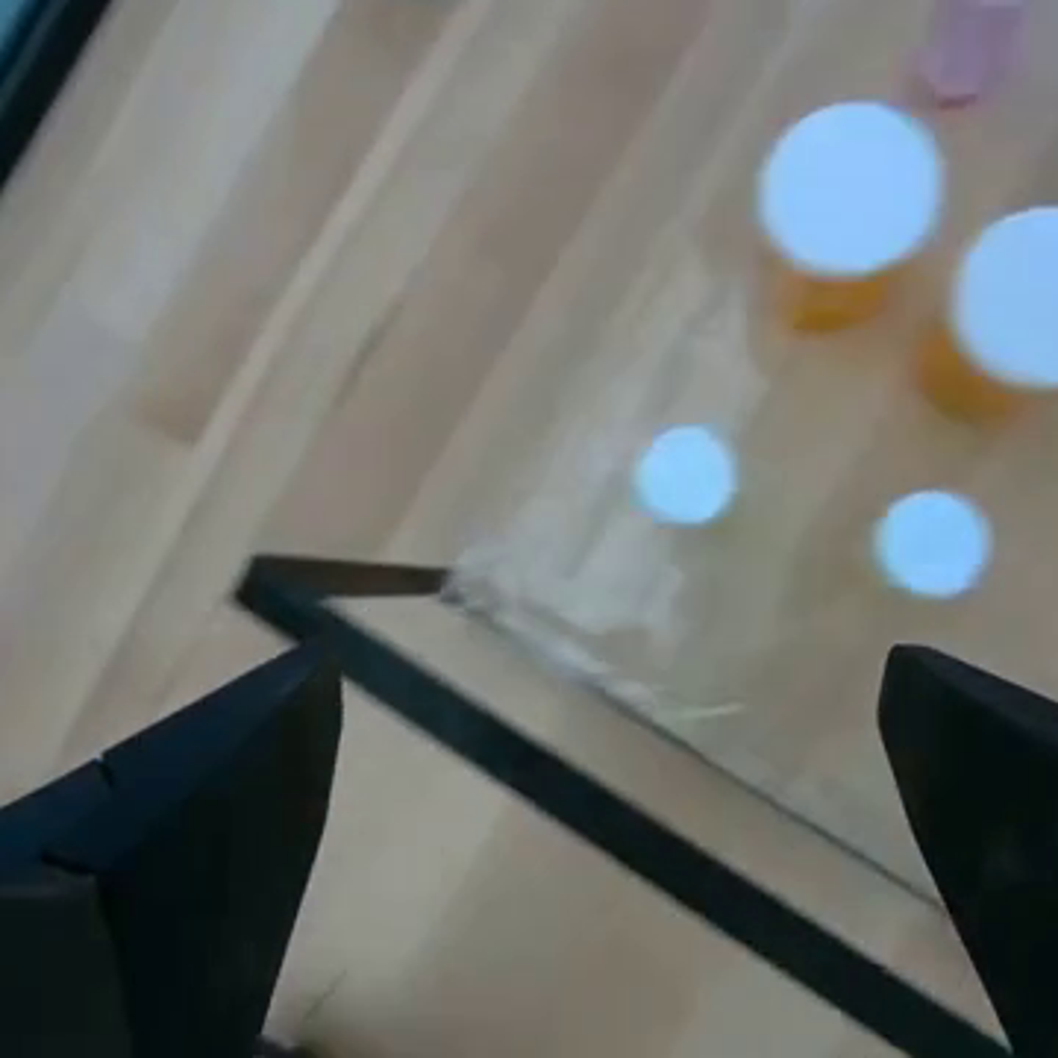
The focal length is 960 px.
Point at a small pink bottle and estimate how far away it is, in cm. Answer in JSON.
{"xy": [965, 60], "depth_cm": 28.9}
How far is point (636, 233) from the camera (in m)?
0.367
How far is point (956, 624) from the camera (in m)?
0.294
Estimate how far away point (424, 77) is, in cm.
39.0
